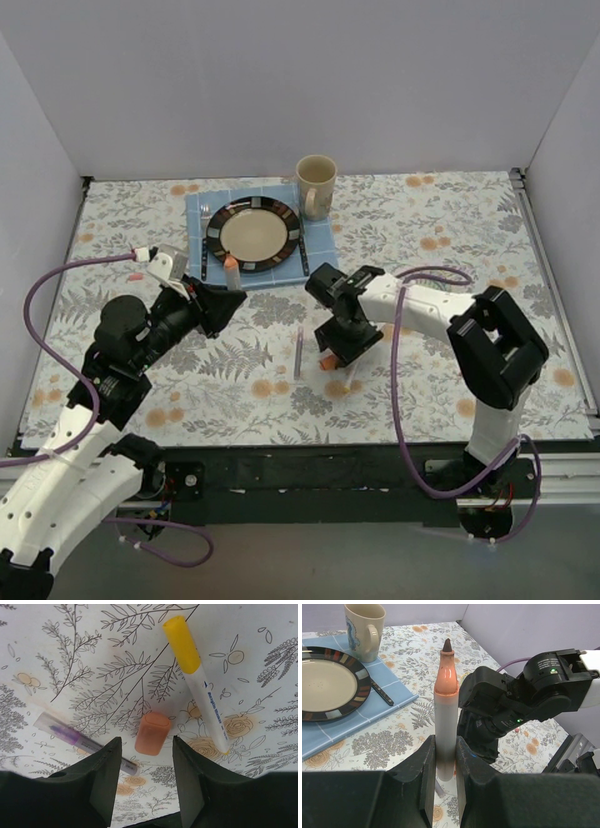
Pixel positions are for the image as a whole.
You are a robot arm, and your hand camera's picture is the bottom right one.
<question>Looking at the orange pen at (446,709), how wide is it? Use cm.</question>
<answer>1.3</answer>
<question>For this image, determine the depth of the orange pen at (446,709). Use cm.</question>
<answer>10.3</answer>
